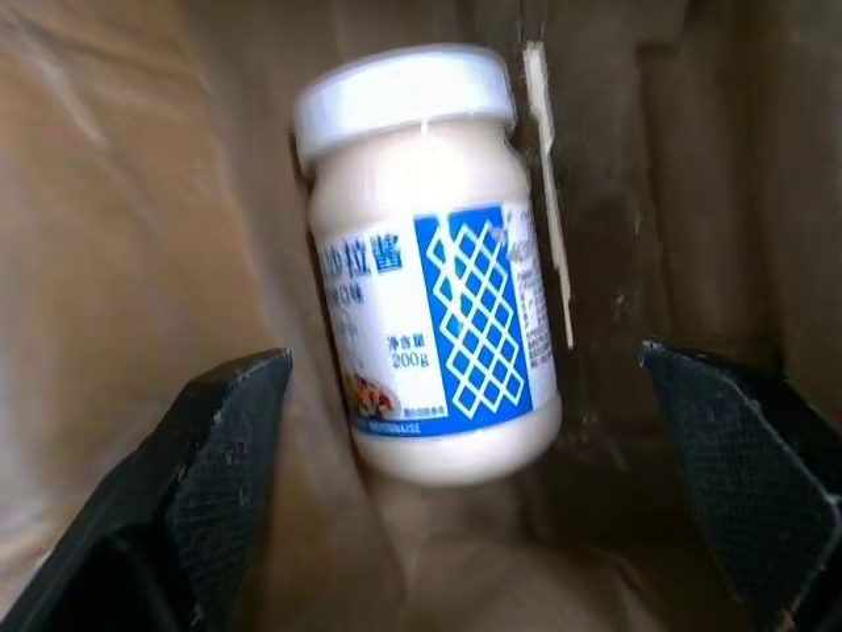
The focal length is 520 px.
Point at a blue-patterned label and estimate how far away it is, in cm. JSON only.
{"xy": [437, 295], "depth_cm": 10.7}
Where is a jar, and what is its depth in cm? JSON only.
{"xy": [422, 224], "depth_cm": 10.5}
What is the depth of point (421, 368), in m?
0.108
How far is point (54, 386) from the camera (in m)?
0.080
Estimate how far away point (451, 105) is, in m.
0.108
